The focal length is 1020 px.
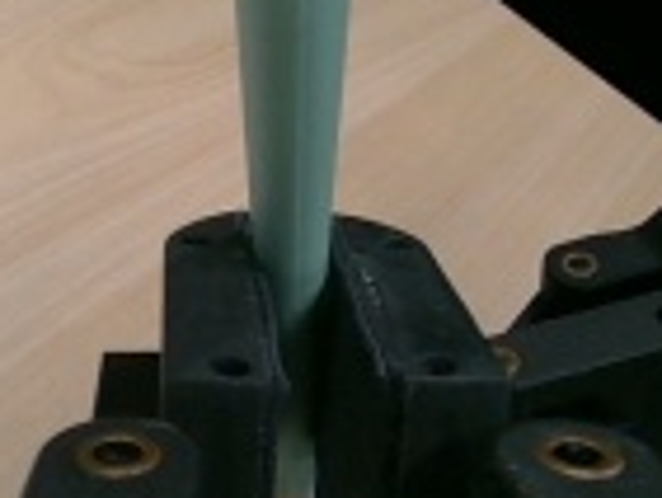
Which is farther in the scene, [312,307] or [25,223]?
[25,223]

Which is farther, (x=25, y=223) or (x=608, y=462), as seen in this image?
(x=25, y=223)

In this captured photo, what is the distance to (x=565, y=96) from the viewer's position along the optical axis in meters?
0.433

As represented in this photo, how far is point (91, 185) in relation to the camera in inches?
10.49

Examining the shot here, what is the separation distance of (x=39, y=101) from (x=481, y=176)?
0.155 metres

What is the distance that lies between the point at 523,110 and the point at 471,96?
0.024 meters

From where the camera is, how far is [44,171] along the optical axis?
262 millimetres

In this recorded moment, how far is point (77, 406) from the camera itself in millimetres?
218

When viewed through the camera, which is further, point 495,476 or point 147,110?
point 147,110

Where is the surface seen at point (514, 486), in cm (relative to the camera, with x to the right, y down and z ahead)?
(1.3, 1.7, 7.3)

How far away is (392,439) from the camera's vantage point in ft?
0.271

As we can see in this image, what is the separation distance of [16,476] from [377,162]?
0.175 meters

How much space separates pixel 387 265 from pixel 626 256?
6.4cm

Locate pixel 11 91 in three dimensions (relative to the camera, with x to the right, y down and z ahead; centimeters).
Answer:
(-8.9, -4.4, 27.8)

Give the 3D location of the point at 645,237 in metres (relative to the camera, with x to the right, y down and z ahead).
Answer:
(0.046, -0.002, 0.156)

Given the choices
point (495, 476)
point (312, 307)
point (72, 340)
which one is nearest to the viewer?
point (495, 476)

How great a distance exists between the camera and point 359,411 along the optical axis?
9.1 centimetres

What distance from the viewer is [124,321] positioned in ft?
0.790

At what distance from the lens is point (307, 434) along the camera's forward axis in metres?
0.109

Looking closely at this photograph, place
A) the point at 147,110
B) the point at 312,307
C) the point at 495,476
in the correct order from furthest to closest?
the point at 147,110
the point at 312,307
the point at 495,476

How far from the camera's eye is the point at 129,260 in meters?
0.255

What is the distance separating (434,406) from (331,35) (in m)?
0.031
